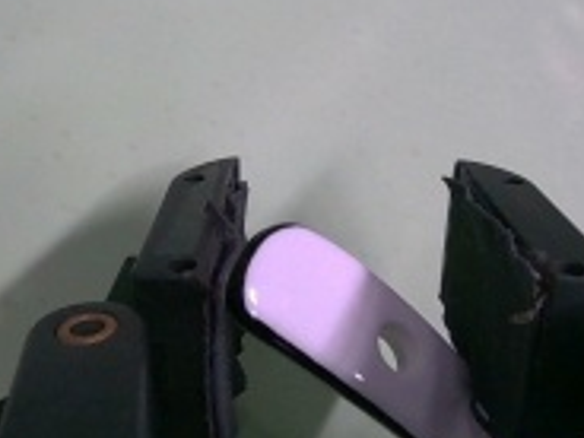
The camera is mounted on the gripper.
How far would I have to move to get from the surface at column 430, row 290 to the surface at column 391, row 87 in a straight line in cm? Say it as you would aloud. five centimetres
Along the viewing direction, how far away is the surface at column 207, row 322 in cm? Say it as you would aloud. seven centimetres
camera to the surface at column 30, row 303 distance pls
In cm, please. Say it as you would aloud. ten centimetres
